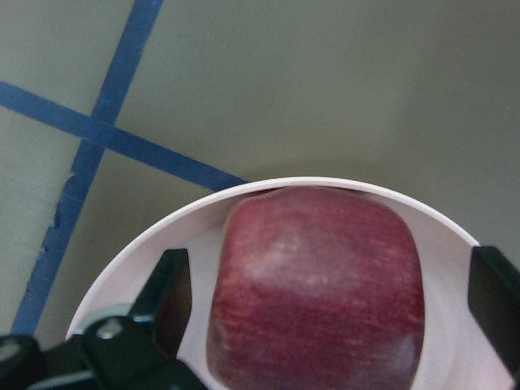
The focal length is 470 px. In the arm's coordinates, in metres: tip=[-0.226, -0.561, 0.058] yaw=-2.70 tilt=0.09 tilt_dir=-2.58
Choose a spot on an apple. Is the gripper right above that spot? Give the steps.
Apple: pixel (318, 304)
Spot straight below the gripper: (327, 262)
Error right in the image ≈ -0.007 m
Error up in the image ≈ 0.001 m
Image right, in the arm's axes = (cos(yaw), sin(yaw)) = (cos(-2.70), sin(-2.70)) = (-0.904, -0.427)
Image up, in the arm's axes = (-sin(yaw), cos(yaw)) = (0.427, -0.904)
Move = error right · image right + error up · image up = -0.007 · (-0.904, -0.427) + 0.001 · (0.427, -0.904) = (0.007, 0.002) m
Target = tip + move = (-0.226, -0.561) + (0.007, 0.002) = (-0.219, -0.559) m
Distance to move = √(0.007² + 0.002²) = 0.007 m
Lined up (within 0.02 m)? 0.007 < 0.02, so yes
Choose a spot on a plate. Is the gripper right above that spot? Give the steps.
Plate: pixel (459, 359)
Spot straight below the gripper: (327, 262)
Error right in the image ≈ 0.065 m
Error up in the image ≈ -0.067 m
Image right, in the arm's axes = (cos(yaw), sin(yaw)) = (cos(-2.70), sin(-2.70)) = (-0.904, -0.427)
Image up, in the arm's axes = (-sin(yaw), cos(yaw)) = (0.427, -0.904)
Move = error right · image right + error up · image up = 0.065 · (-0.904, -0.427) + (-0.067) · (0.427, -0.904) = (-0.087, 0.033) m
Target = tip + move = (-0.226, -0.561) + (-0.087, 0.033) = (-0.313, -0.528) m
Distance to move = √((-0.087)² + 0.033²) = 0.093 m
Lined up (within 0.02 m)? 0.093 ≥ 0.02, so no
